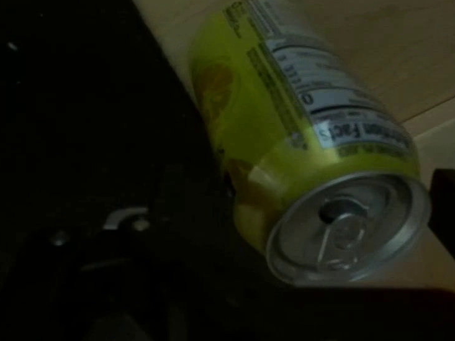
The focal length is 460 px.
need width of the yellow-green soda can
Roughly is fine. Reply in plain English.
The estimated width of the yellow-green soda can is 6 cm.
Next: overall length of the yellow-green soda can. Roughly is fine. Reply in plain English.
The physical length of the yellow-green soda can comes to roughly 13 cm.
